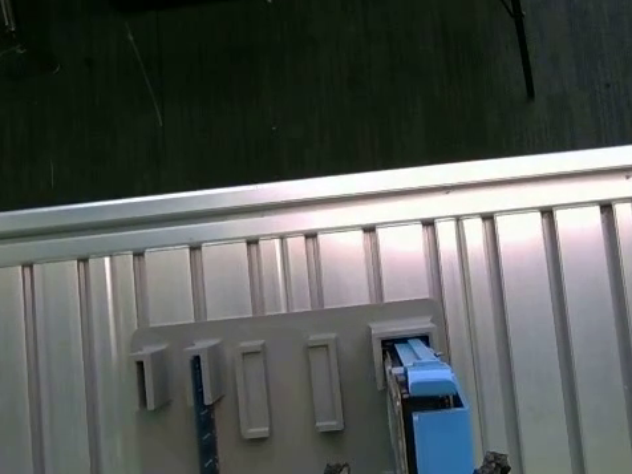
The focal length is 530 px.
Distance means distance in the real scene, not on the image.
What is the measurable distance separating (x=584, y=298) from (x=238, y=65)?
97.5 cm

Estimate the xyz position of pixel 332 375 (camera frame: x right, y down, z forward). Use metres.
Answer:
(0.011, 0.087, 0.330)

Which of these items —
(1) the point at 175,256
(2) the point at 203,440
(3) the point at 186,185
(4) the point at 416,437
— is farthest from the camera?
(3) the point at 186,185

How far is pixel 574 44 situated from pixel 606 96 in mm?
134

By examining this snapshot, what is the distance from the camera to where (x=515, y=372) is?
33.4 centimetres

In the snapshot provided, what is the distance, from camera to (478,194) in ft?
1.119

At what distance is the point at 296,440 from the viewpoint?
0.338m

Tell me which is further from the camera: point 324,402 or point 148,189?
point 148,189

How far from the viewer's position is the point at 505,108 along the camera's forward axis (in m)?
1.084

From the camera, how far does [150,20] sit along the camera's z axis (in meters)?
1.167

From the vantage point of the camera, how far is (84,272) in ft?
1.183

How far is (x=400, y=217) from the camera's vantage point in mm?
344

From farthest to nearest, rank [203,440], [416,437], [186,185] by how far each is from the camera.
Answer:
[186,185] → [203,440] → [416,437]

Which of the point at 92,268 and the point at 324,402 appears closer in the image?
the point at 324,402

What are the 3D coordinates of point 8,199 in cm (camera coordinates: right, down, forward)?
(-65.7, -8.0, 117.0)

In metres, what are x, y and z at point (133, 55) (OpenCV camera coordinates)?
(-0.394, -0.394, 1.166)

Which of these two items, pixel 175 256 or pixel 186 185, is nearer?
pixel 175 256

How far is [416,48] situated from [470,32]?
12.3cm

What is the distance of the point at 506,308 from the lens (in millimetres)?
336

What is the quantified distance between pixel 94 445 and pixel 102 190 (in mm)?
884

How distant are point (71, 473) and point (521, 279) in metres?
0.322

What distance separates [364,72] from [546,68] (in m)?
0.391

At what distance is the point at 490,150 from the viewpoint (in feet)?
3.530
